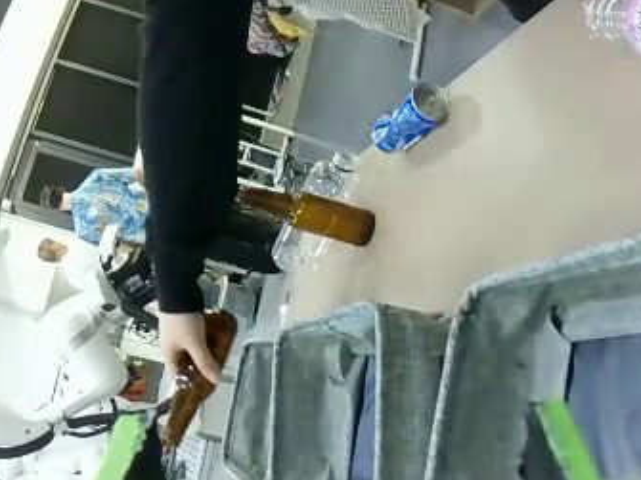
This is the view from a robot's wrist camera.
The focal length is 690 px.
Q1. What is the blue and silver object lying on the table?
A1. A drink can.

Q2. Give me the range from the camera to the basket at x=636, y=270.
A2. 1.2 ft or so.

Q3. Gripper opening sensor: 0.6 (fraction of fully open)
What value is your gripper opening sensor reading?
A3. My gripper opening sensor reads 0.6 of fully open.

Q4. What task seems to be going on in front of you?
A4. Sorting bottles and cans into bins.

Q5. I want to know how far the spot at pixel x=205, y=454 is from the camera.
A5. Close to 8.0 ft.

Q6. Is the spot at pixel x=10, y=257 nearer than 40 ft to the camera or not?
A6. yes

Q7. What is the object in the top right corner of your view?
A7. It is a clear plastic bottle, only partly in view.

